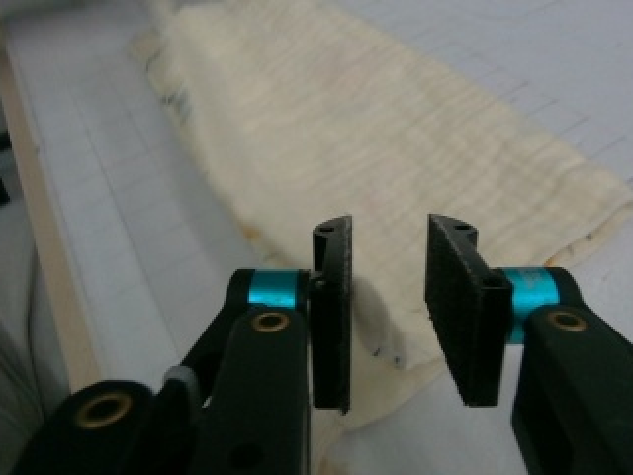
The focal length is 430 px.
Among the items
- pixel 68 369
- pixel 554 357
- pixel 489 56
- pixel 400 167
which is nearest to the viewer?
pixel 554 357

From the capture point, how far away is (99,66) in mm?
291

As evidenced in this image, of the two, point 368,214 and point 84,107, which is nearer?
point 368,214

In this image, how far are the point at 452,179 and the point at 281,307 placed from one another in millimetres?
141

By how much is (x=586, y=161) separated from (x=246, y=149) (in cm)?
16.0

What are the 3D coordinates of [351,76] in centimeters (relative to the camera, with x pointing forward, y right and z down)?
(25.0, 2.0, -9.4)

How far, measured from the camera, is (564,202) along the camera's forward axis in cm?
17.3

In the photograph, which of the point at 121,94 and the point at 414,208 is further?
the point at 121,94

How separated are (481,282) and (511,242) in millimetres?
105

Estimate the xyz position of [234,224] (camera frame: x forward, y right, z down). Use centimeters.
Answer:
(18.9, -3.5, -0.6)

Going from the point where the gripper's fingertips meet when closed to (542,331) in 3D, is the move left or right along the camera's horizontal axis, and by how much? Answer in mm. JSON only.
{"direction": "right", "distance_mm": 17}

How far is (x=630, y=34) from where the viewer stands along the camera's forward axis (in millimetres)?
245

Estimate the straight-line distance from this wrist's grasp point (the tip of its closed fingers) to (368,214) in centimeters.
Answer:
7.3

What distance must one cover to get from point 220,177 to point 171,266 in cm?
4.8

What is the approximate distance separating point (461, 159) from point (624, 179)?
0.228 ft

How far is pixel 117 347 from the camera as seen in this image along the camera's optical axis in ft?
0.523

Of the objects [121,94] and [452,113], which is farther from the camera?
[121,94]

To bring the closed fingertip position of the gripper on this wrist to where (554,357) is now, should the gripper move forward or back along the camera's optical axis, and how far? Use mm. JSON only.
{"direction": "back", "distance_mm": 56}

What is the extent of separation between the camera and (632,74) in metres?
0.221

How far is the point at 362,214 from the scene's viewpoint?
0.183 m

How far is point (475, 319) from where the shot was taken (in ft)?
0.234

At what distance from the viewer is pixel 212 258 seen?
17.9 cm

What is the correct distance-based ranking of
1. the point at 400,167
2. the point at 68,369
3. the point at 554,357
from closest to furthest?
the point at 554,357 < the point at 68,369 < the point at 400,167

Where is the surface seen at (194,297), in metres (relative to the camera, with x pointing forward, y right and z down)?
(0.168, -0.046, 0.023)

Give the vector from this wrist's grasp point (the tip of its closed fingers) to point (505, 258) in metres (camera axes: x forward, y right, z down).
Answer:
(0.049, 0.056, 0.002)

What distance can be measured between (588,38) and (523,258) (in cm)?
17.7

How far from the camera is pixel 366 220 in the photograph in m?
0.180
